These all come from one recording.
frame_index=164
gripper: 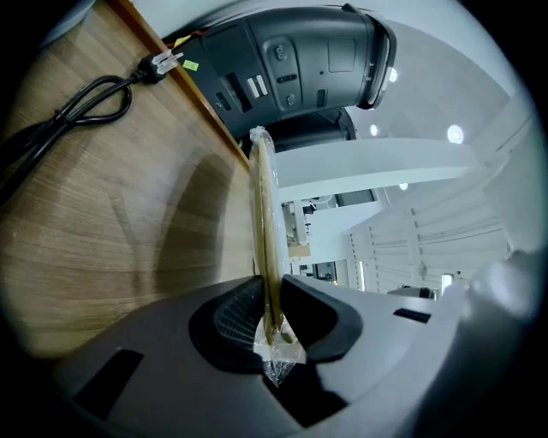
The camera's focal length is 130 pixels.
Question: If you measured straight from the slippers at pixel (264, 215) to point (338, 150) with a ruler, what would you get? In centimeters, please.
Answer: 71.7 cm

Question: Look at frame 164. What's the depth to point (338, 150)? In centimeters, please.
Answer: 61.3 cm

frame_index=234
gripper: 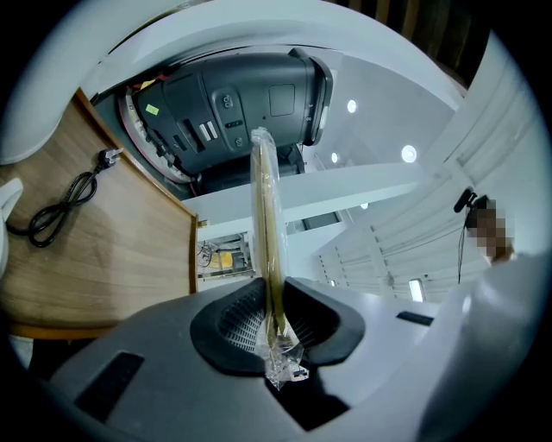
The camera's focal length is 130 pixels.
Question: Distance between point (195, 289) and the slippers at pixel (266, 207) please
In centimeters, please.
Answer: 34.1 cm

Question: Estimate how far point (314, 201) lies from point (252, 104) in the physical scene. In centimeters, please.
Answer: 59.6 cm

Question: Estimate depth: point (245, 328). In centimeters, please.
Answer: 7.6 cm

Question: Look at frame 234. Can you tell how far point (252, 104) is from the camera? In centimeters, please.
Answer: 47.5 cm

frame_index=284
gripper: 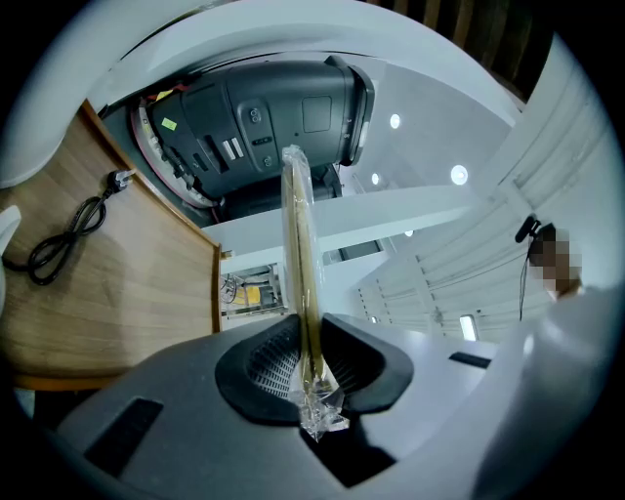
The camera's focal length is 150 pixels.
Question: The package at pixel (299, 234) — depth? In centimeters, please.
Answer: 11.1 cm

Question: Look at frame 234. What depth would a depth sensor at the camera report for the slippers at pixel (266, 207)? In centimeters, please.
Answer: 11.2 cm

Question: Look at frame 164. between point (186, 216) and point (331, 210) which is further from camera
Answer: Point (331, 210)

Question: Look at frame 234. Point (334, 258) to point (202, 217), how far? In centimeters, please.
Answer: 401.1 cm

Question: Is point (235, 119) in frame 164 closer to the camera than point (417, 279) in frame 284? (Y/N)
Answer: Y

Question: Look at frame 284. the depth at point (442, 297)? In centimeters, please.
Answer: 188.6 cm

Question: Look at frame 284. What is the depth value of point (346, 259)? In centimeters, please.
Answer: 516.2 cm

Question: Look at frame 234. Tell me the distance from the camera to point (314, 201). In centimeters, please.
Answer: 74.0 cm

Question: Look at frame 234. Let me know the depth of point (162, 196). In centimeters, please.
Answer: 25.5 cm

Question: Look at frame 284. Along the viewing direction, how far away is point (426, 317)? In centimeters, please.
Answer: 223.3 cm

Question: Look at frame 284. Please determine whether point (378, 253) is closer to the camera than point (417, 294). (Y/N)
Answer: N

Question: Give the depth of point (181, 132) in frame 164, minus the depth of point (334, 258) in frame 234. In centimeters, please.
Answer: -363.1 cm

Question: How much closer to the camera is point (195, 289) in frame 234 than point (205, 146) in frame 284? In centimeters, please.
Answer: 16.8 cm

